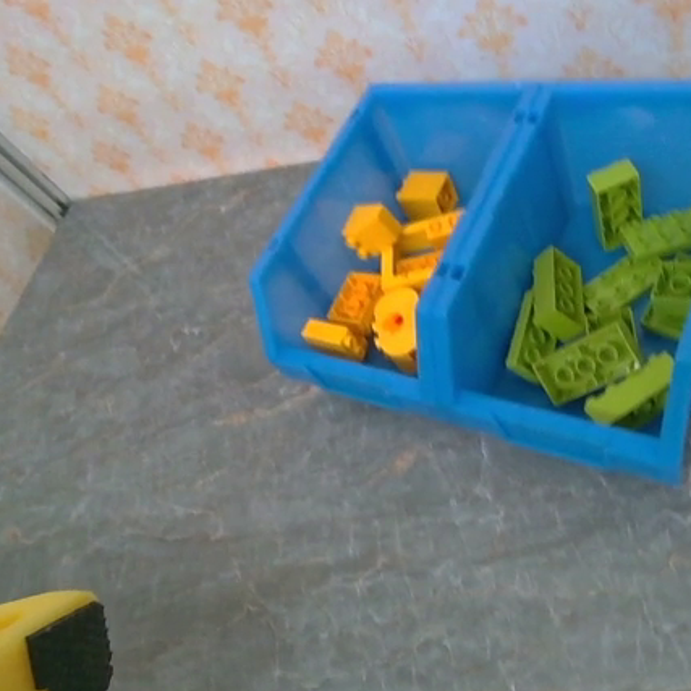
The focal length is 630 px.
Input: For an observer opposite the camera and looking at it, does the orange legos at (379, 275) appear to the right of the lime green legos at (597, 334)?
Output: yes
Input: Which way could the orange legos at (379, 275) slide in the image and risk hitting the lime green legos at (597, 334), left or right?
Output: right
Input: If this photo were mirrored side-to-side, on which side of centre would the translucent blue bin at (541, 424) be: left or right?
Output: left
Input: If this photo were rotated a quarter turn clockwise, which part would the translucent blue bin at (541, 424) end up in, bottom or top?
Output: bottom
